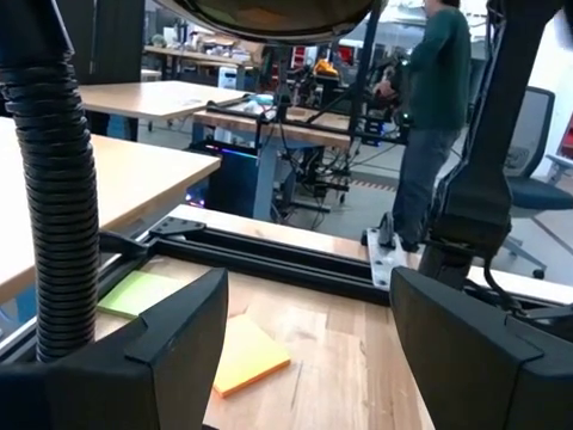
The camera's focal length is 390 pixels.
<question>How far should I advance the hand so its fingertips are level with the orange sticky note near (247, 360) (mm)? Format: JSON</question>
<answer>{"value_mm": 184}</answer>
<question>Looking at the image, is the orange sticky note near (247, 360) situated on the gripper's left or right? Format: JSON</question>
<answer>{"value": "left"}</answer>
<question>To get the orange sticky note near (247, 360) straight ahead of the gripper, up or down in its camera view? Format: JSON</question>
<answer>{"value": "down"}</answer>
